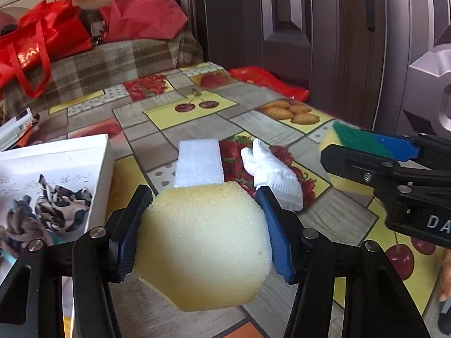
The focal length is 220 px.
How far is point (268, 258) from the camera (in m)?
0.082
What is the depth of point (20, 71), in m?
0.474
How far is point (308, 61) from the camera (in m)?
0.634
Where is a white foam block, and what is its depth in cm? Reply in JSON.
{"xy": [200, 159], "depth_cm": 24.8}
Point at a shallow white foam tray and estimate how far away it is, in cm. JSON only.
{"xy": [74, 164], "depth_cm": 27.0}
